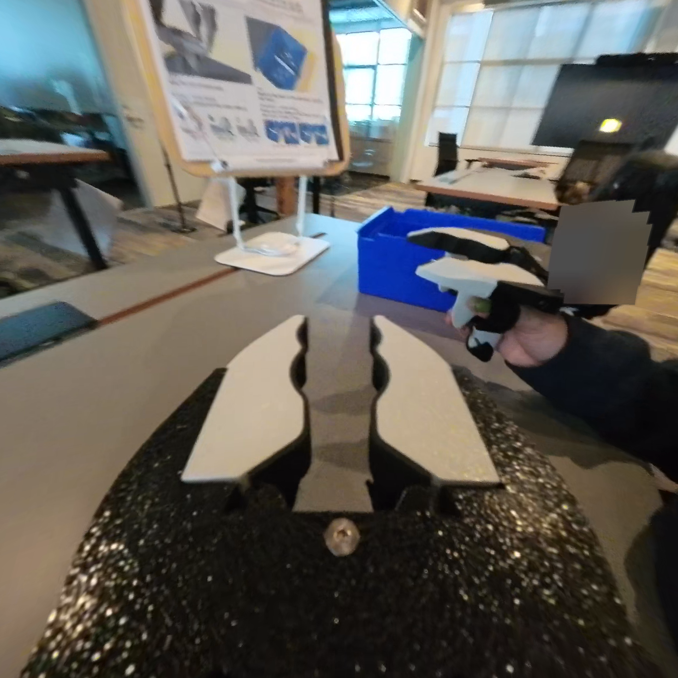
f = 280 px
Could you figure out which of the point at [265, 246] and the point at [154, 32] is farther away? The point at [265, 246]
Give me the range from the camera to the point at [636, 498]. I need it in cm. Approx. 22.6 cm
What's the depth to the point at [435, 16] in cm? Approx. 471.9 cm
i need the depth for the point at [504, 287]
I need it in cm. Approx. 20.4 cm
Is the point at [45, 135] nearer to the camera than the point at [504, 69], or the other way round? The point at [45, 135]
